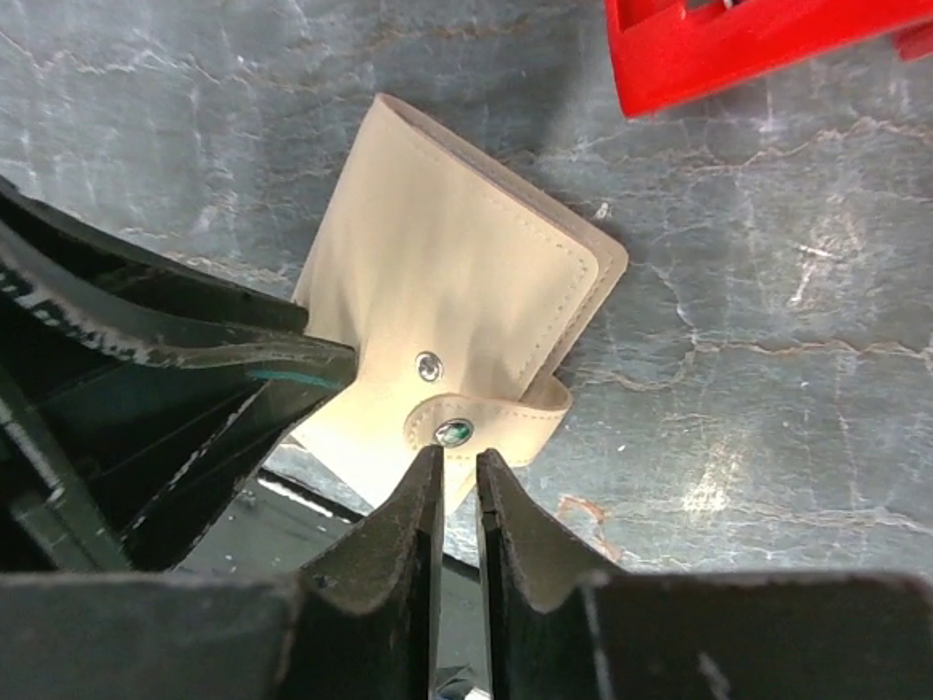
How big is the sideways gap from the hand to the card holder at pixel (460, 280), and which way? Use cm. Count left as positive. Answer: -0.1
In the direction the gripper is pointing, how far off is the card holder at pixel (460, 280)? Use cm. Answer: 4.0
